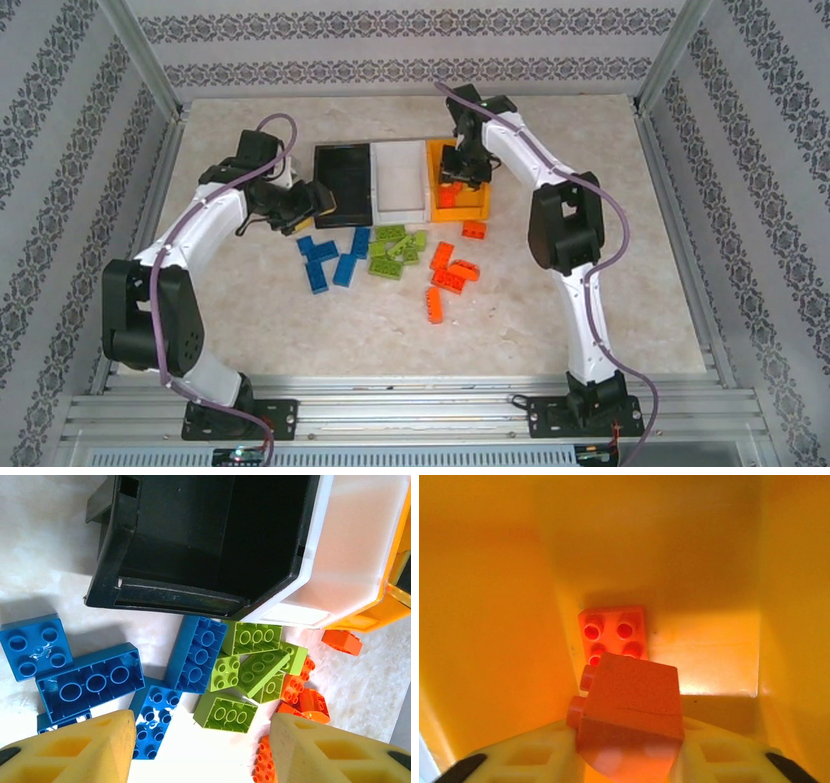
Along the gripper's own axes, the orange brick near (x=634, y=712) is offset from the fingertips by 0.2 cm to the right, 1.9 cm up and 1.2 cm back.
